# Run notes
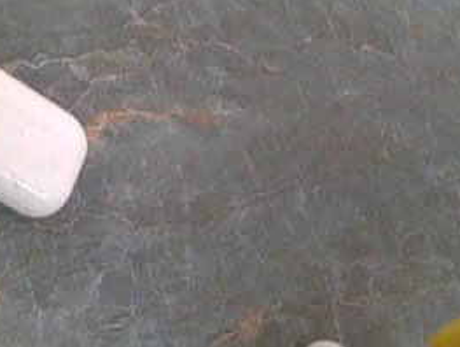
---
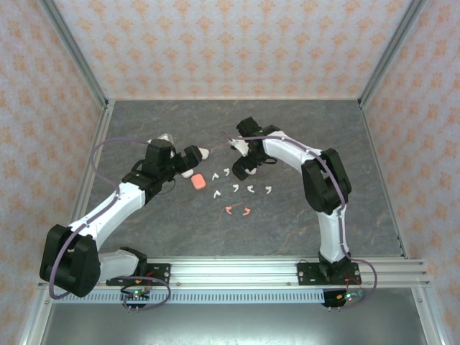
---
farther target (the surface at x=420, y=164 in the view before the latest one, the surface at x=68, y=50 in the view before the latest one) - The surface at x=420, y=164 in the view before the latest one
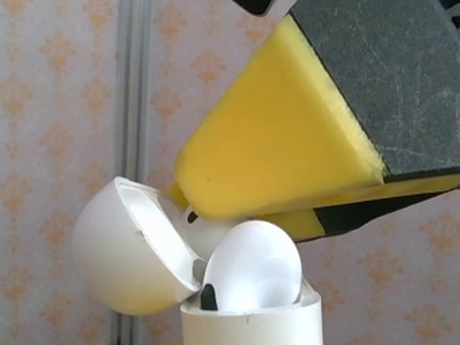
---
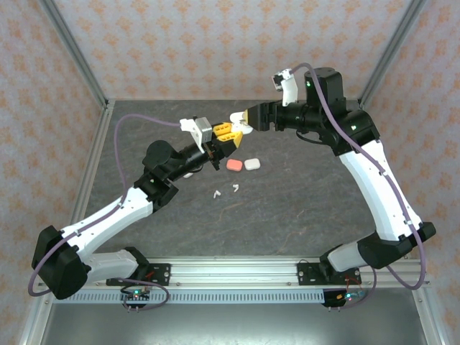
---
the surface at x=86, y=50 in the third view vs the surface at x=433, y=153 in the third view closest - The surface at x=433, y=153 in the third view
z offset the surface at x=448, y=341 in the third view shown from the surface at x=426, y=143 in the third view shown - 0.57 m
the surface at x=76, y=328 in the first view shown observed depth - 0.26 m
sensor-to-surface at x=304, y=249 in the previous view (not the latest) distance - 0.75 m
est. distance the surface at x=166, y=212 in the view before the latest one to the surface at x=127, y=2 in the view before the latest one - 0.76 m
